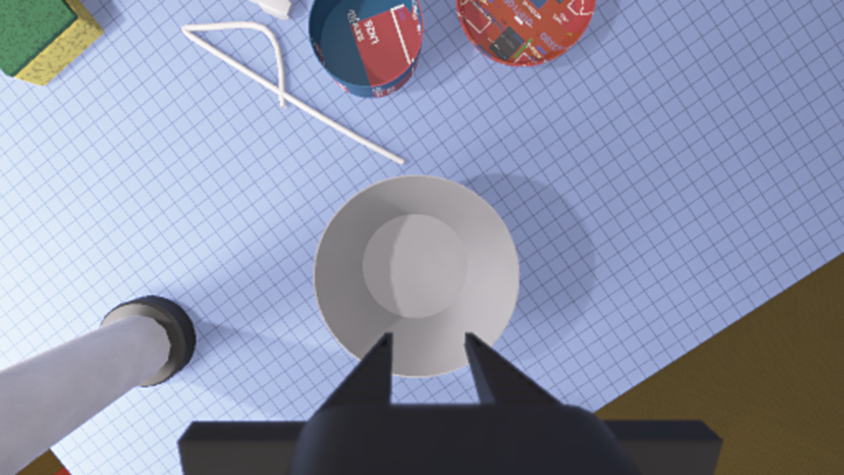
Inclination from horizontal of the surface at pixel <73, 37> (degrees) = 89
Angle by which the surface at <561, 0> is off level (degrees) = 0
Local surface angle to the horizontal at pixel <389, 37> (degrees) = 0
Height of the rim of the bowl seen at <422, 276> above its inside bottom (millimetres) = 51
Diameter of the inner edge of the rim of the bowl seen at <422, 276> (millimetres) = 169
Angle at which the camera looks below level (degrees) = 83
